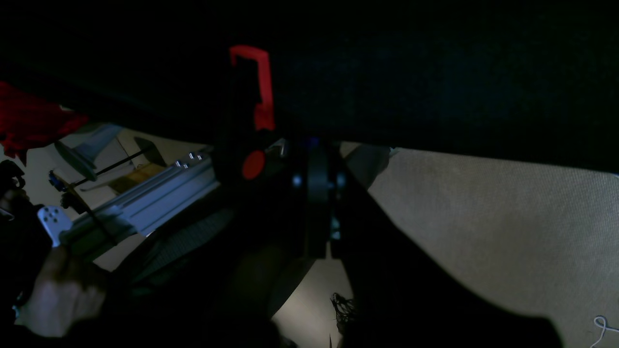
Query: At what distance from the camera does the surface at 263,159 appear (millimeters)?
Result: 169 mm.
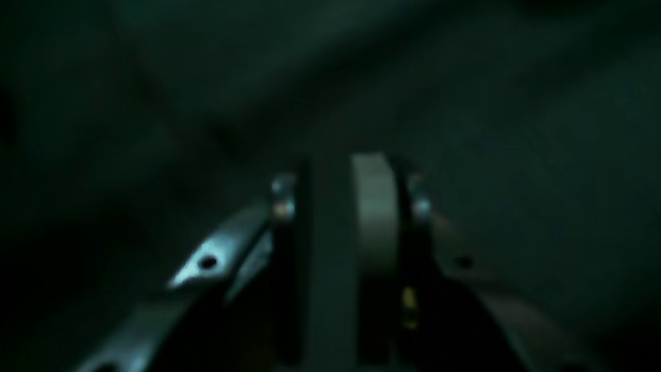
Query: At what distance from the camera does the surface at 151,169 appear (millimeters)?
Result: 229 mm.
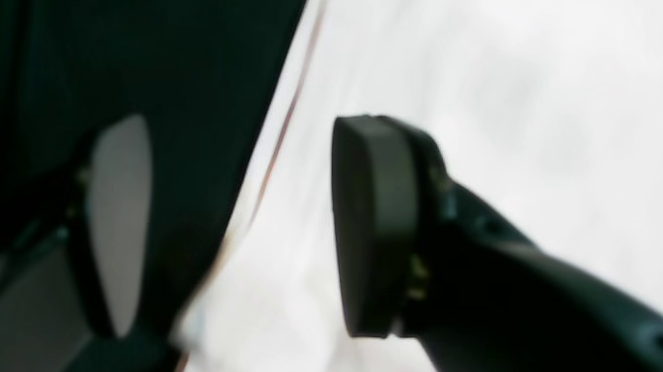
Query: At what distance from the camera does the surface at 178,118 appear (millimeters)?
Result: 214 mm.
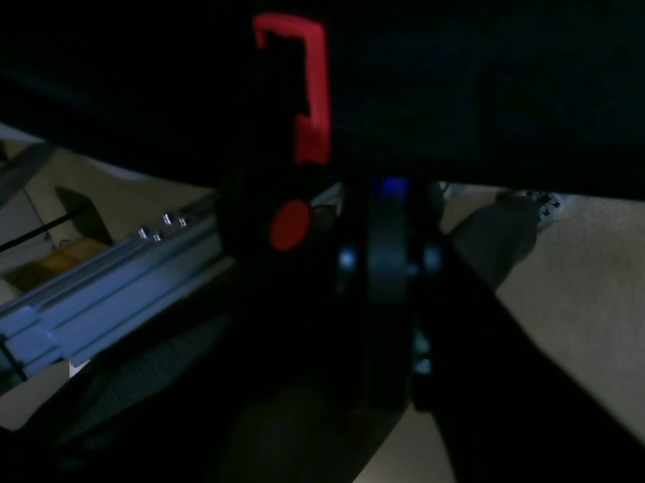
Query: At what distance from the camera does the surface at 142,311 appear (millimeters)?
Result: 406 mm.
